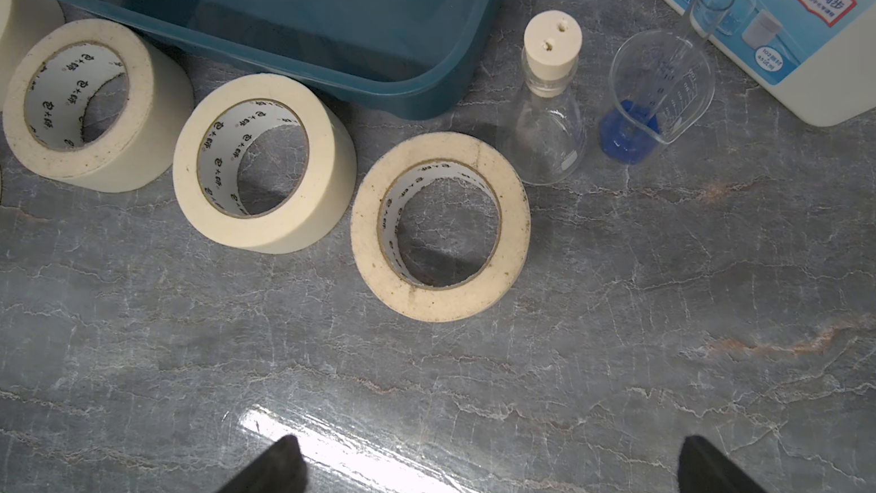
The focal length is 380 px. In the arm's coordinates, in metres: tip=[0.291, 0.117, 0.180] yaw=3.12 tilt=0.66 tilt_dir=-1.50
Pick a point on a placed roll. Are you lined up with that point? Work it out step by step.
Placed roll: pixel (431, 157)
Going straight down, the gripper lands at: (507, 372)
Gap right in the image ≈ -0.050 m
Gap up in the image ≈ 0.131 m
Image right, in the arm's axes = (cos(yaw), sin(yaw)) = (cos(3.12), sin(3.12)) = (-1.000, 0.022)
Image up, in the arm's axes = (-sin(yaw), cos(yaw)) = (-0.022, -1.000)
Move = gap right * image right + gap up * image up = -0.050 * (-1.000, 0.022) + 0.131 * (-0.022, -1.000) = (0.047, -0.132) m
Goal = tip + move = (0.291, 0.117) + (0.047, -0.132) = (0.338, -0.015) m
Distance to move = sqrt(0.047^2 + (-0.132)^2) = 0.140 m
Lined up (within 0.02 m)? 0.140 >= 0.02, so no
